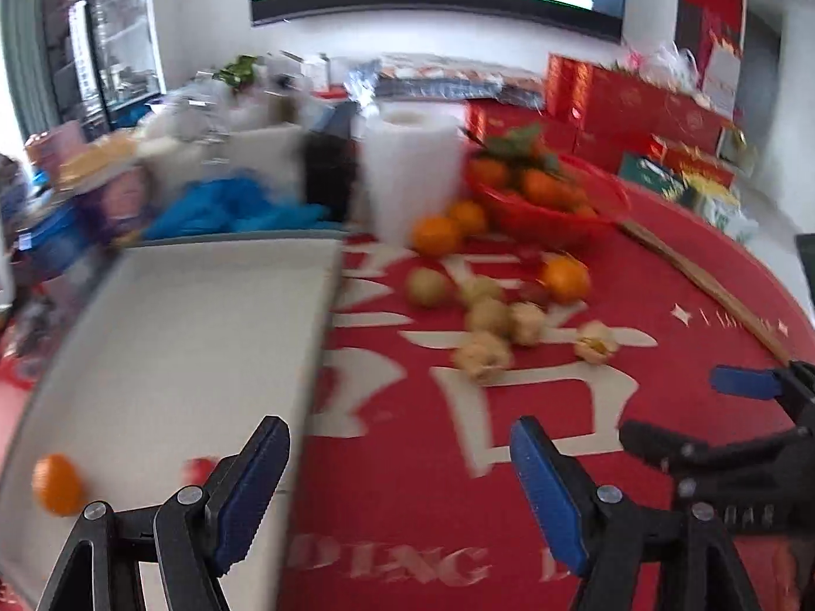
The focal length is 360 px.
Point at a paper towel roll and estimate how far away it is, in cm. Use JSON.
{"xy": [412, 151], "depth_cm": 23.3}
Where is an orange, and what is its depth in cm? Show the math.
Position in the image: (438, 236)
Edges: (412, 236), (462, 236)
Size in the image = 462 - 412 = 50 px
Actual size ≈ 3.8 cm
Depth = focal length · actual size / size in the image = 360 · 3.8 / 50 = 27.4 cm
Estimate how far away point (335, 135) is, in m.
0.256
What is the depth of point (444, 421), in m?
0.185
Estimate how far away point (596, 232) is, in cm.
26.0
